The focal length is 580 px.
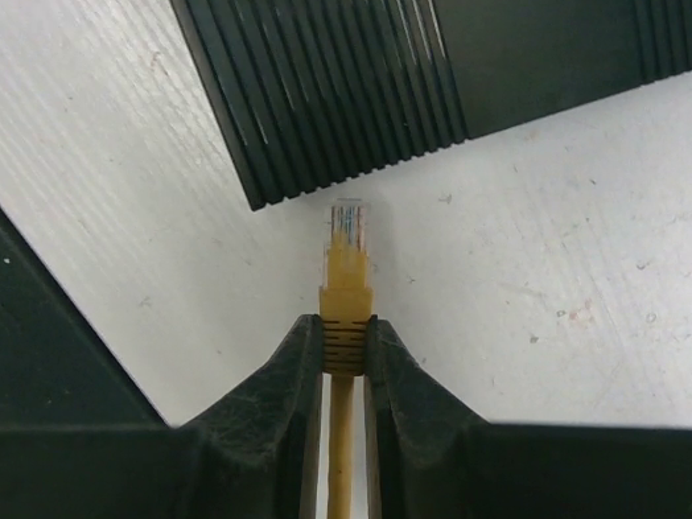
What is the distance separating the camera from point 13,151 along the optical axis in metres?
0.150

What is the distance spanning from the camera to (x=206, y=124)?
0.148 meters

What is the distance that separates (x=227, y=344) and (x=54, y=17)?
0.314 ft

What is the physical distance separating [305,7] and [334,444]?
101 millimetres

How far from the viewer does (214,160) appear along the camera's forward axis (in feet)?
0.495

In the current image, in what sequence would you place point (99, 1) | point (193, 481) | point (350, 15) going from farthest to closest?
point (99, 1), point (350, 15), point (193, 481)

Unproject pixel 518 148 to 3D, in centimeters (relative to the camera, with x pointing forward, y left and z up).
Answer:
(15.0, -4.5, 2.9)

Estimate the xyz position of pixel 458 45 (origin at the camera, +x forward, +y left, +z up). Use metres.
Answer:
(0.117, -0.023, 0.044)

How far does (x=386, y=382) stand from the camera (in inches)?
3.81

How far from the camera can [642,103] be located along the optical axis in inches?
5.74

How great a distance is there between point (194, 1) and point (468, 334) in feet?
0.369

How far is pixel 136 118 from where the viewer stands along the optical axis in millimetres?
147

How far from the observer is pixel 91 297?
0.164 metres

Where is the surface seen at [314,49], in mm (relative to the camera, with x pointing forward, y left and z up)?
(117, 6, 43)

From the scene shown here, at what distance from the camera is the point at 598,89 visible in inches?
4.73

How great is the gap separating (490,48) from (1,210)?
0.132m

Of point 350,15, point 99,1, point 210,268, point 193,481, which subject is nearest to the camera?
point 193,481

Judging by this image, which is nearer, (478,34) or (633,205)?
(478,34)

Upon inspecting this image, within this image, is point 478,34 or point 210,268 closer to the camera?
point 478,34

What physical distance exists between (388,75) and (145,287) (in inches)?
3.58

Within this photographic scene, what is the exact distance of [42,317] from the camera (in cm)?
16.6

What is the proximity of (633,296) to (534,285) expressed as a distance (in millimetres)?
30

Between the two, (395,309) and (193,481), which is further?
(395,309)
